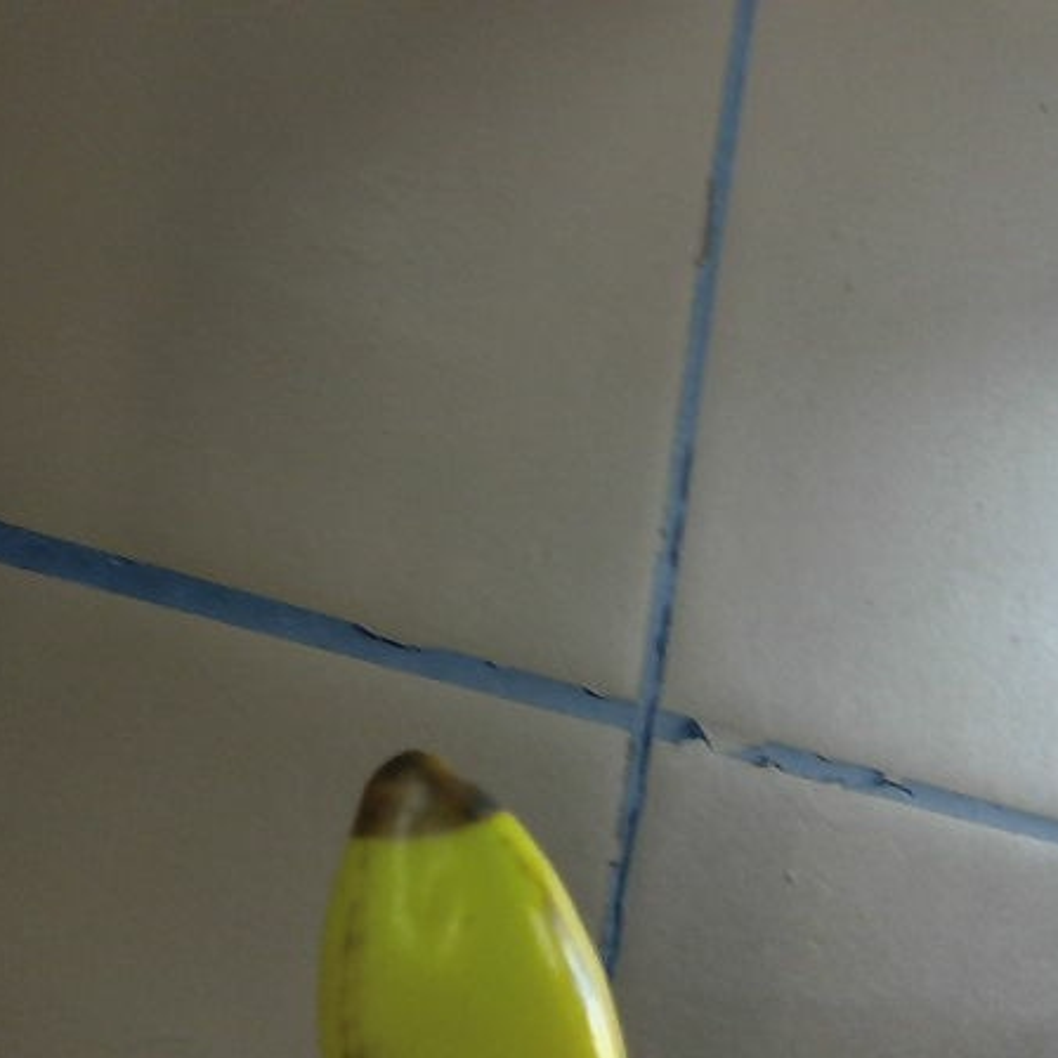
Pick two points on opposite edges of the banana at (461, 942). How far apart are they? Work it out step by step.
Actual size ≈ 3.3 cm
Endpoints: (324, 942), (589, 942)
Size in pixels = 589 - 324 = 265 px
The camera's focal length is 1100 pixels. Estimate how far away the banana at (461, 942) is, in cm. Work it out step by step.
Distance = focal length · actual size / size in pixels = 1100 · 3.3 / 265 = 13.7 cm
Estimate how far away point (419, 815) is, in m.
0.13
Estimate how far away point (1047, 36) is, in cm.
51.0
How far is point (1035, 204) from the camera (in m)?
0.50
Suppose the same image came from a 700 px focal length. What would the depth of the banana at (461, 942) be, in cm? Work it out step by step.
Distance = focal length · actual size / size in pixels = 700 · 3.3 / 265 = 8.7 cm
